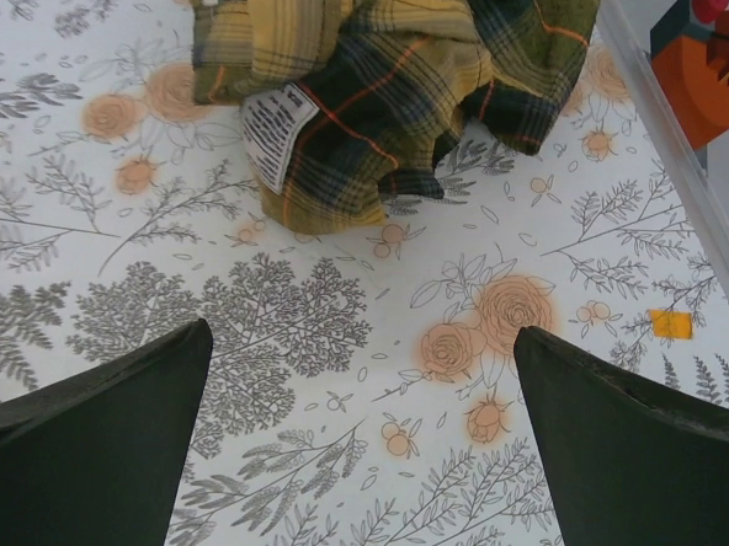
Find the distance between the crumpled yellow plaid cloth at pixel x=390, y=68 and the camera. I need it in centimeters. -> 21 cm, roughly.
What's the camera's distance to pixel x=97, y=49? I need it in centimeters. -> Estimated at 27 cm.
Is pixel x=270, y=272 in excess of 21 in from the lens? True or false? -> false
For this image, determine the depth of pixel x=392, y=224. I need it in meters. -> It's 0.26 m away.
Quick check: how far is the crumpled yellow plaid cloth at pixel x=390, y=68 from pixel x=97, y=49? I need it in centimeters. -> Looks like 18 cm.
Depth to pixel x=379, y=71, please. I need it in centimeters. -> It's 21 cm away.
